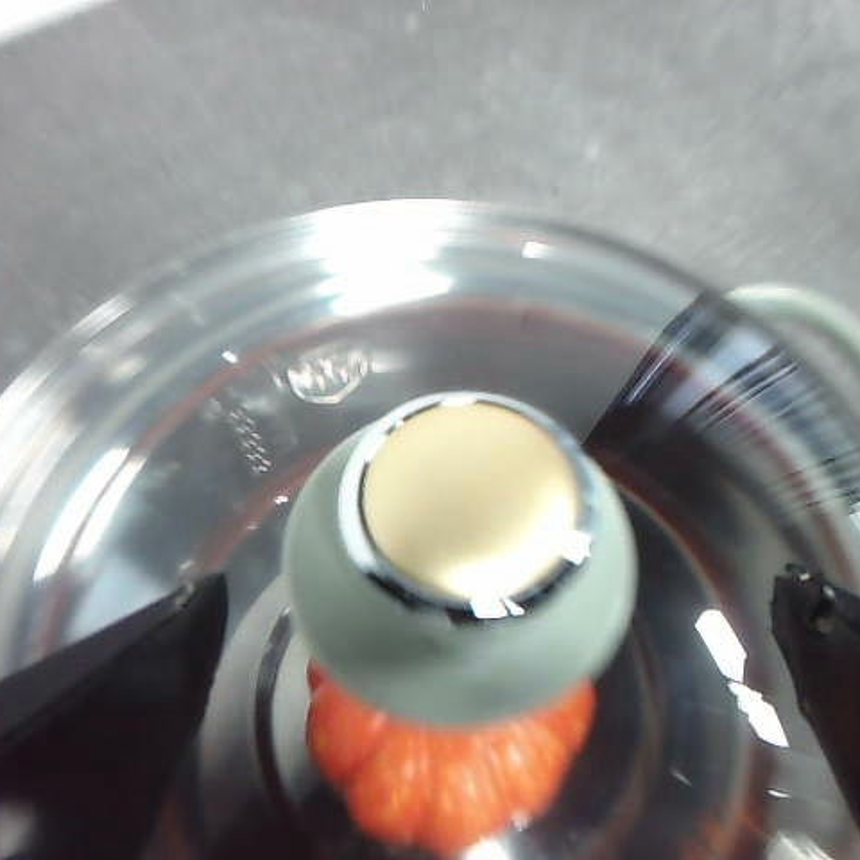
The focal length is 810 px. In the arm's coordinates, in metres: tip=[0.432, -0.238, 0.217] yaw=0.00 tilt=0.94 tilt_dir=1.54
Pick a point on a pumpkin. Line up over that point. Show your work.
Pumpkin: pixel (448, 782)
Spot straight below the gripper: (500, 636)
Offset right in the image ≈ -0.012 m
Offset up in the image ≈ -0.012 m
Image right, in the arm's axes = (cos(yaw), sin(yaw)) = (cos(0.00), sin(0.00)) = (1.000, 0.000)
Image up, in the arm's axes = (-sin(yaw), cos(yaw)) = (0.000, 1.000)
Move = offset right × image right + offset up × image up = -0.012 × (1.000, 0.000) + (-0.012) × (0.000, 1.000) = (-0.012, -0.012) m
New position = tip + move = (0.432, -0.238) + (-0.012, -0.012) = (0.420, -0.250) m
Distance to move = √((-0.012)² + (-0.012)²) = 0.017 m
Lined up already (within 0.02 m)? 0.017 < 0.02, so yes
